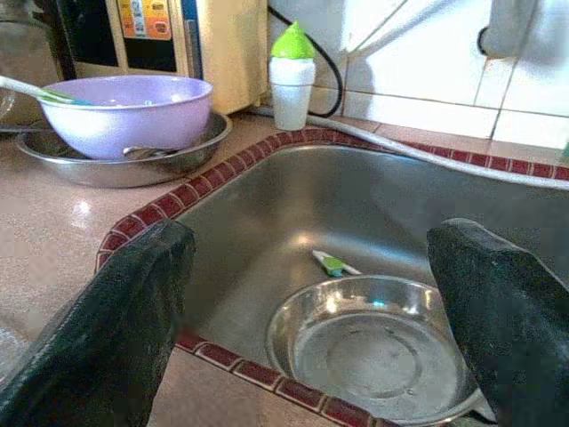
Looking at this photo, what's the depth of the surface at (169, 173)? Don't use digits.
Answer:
Twenty-nine centimetres.
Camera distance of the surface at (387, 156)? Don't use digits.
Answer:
Forty centimetres.
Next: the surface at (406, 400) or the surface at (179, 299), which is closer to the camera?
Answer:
The surface at (179, 299).
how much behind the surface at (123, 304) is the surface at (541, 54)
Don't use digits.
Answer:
Thirty-two centimetres.
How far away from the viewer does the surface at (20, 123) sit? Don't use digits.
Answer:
Thirty-eight centimetres.
